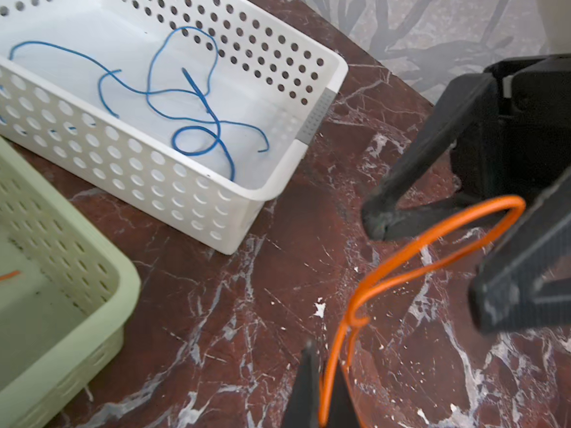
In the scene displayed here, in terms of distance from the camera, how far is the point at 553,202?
2.91 inches

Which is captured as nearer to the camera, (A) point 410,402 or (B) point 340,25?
(A) point 410,402

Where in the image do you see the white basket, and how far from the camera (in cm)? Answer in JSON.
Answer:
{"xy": [250, 196], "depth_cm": 19.3}

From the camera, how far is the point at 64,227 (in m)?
0.163

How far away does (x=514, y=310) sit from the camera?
7.7cm

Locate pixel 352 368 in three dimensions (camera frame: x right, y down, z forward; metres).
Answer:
(0.050, 0.104, 0.242)

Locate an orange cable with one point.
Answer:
(427, 246)

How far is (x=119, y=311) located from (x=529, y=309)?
143 mm

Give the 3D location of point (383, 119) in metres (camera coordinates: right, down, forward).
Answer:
(0.137, -0.122, 0.436)

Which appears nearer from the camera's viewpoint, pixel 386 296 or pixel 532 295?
pixel 532 295

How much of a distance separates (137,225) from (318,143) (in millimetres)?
200

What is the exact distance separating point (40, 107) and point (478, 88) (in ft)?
0.805

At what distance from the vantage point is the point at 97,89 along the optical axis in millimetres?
312

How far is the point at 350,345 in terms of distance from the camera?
0.238 meters

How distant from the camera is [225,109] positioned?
1.140 feet

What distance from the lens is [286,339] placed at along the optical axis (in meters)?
0.241

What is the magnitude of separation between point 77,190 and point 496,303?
27.4 cm

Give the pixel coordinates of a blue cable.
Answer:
(184, 99)

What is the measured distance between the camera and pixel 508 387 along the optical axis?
10.53 inches

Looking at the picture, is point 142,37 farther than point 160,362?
Yes
